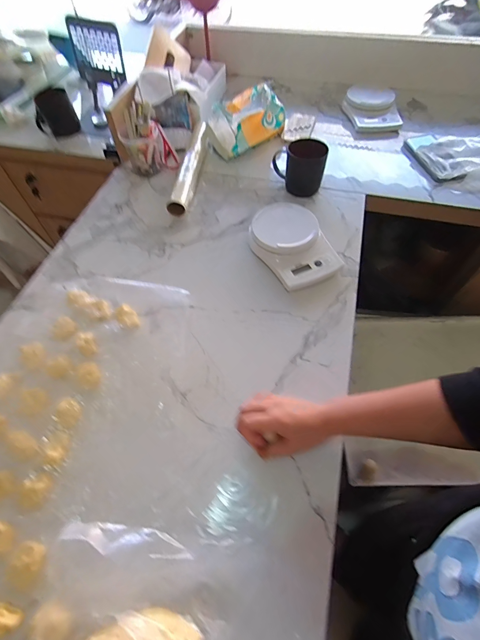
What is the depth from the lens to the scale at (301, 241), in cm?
63.9
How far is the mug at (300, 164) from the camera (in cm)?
72.1
